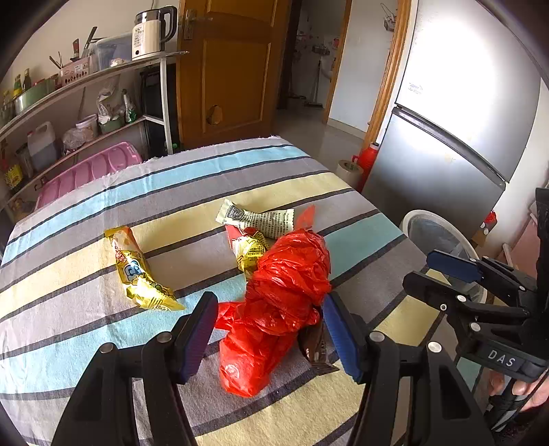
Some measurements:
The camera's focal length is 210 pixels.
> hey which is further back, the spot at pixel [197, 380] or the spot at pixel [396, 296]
The spot at pixel [396, 296] is the farther one.
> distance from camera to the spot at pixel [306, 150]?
That's 1569 mm.
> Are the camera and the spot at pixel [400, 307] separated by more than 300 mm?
Nope.
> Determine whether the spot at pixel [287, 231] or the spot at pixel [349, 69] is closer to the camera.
The spot at pixel [287, 231] is nearer.
